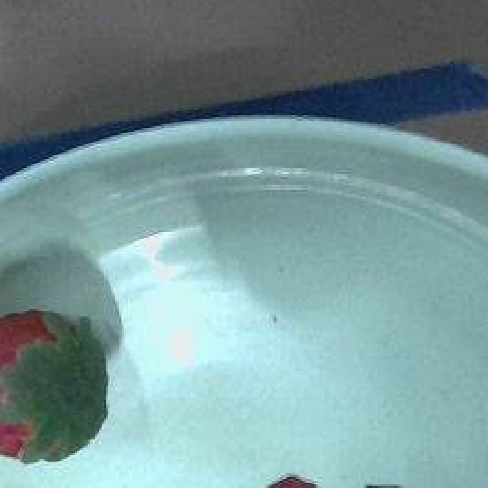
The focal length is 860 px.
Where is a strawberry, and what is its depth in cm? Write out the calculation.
Pixel: (28, 373)
Endpoints: (29, 311), (29, 461)
Apparent size = 461 - 311 = 150 px
Physical size ≈ 3.0 cm
Distance = focal length · physical size / apparent size = 860 · 3.0 / 150 = 17.2 cm
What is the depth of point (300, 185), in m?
0.157
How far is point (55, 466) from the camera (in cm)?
20.6
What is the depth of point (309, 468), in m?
0.206
